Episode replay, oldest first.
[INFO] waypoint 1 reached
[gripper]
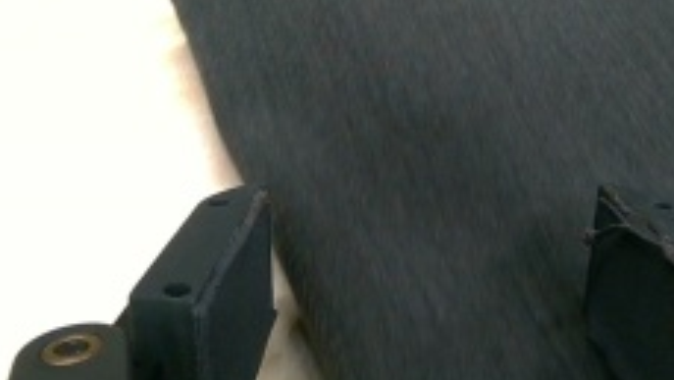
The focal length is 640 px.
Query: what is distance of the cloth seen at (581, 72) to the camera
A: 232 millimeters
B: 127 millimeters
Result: B: 127 millimeters
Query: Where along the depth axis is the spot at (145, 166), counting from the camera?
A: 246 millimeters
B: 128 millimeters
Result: B: 128 millimeters
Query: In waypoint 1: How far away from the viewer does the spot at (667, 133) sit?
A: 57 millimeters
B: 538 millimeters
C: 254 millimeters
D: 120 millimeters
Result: D: 120 millimeters
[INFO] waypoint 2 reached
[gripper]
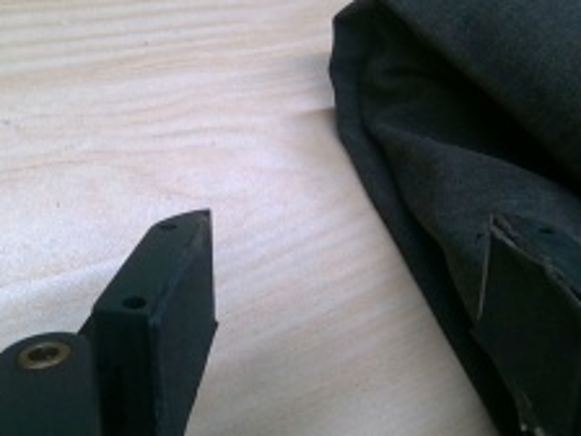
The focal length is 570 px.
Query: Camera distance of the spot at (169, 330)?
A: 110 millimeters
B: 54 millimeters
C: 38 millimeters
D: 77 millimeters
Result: D: 77 millimeters
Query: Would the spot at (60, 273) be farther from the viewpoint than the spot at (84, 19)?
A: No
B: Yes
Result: A: No
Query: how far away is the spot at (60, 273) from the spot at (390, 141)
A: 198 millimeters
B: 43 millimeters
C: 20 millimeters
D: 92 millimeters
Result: D: 92 millimeters
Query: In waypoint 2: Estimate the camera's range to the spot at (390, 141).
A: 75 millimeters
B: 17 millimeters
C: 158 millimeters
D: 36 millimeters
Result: C: 158 millimeters
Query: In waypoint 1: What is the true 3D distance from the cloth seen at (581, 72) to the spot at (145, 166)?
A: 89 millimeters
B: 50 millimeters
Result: A: 89 millimeters
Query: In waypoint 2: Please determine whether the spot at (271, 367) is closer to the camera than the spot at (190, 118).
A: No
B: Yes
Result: B: Yes
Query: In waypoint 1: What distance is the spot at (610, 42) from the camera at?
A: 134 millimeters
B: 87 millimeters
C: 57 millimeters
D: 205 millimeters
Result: A: 134 millimeters
